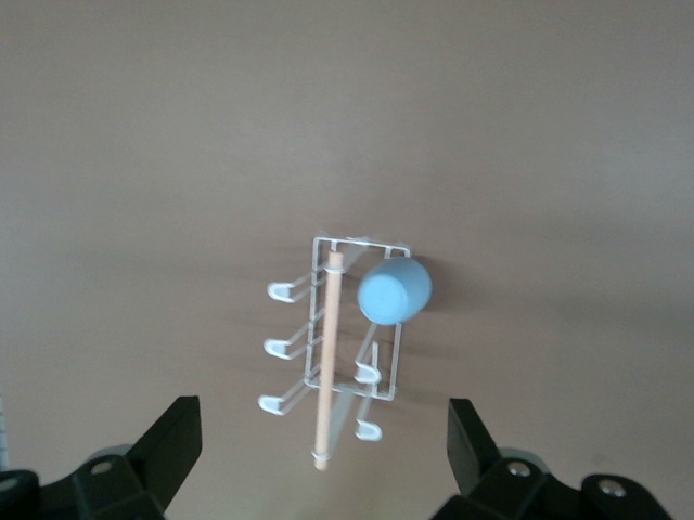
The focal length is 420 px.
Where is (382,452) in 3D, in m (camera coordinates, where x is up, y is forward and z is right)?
(-0.293, 0.652, 0.050)

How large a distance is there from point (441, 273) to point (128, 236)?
49.1 centimetres

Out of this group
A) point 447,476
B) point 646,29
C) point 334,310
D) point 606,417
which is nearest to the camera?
point 334,310

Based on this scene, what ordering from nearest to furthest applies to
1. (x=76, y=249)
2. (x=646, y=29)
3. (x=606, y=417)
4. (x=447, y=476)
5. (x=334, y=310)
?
(x=334, y=310) < (x=646, y=29) < (x=606, y=417) < (x=447, y=476) < (x=76, y=249)

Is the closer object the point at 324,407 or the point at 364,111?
the point at 324,407

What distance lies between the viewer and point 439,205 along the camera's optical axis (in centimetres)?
56.3

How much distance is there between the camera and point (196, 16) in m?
0.579

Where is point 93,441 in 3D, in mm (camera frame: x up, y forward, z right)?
(-325, 765, -471)

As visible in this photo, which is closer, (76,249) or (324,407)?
(324,407)

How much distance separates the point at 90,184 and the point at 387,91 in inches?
19.11

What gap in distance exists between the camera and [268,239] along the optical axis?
0.621 metres

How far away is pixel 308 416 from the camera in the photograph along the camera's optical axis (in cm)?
66.6

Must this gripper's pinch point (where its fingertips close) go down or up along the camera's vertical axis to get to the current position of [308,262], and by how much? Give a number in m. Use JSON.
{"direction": "up", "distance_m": 0.065}

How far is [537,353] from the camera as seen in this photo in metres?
0.575

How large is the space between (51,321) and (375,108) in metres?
0.660

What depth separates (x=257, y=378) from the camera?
671 mm

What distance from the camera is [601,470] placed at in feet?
1.929

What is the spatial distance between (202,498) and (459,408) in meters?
0.764

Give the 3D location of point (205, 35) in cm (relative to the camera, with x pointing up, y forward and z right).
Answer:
(32.0, 58.1, -20.2)

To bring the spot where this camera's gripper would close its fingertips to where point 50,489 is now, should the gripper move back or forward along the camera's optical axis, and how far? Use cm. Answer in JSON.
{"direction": "back", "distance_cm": 6.0}

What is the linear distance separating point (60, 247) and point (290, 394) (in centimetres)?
45.7

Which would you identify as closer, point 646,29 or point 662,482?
point 646,29

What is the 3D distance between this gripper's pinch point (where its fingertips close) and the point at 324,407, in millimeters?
311

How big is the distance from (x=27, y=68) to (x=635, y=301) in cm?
94.1

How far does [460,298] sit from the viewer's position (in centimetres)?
58.1

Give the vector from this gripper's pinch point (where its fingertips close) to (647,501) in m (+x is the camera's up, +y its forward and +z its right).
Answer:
(0.009, -0.070, 0.077)

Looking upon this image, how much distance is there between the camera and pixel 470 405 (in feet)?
0.486
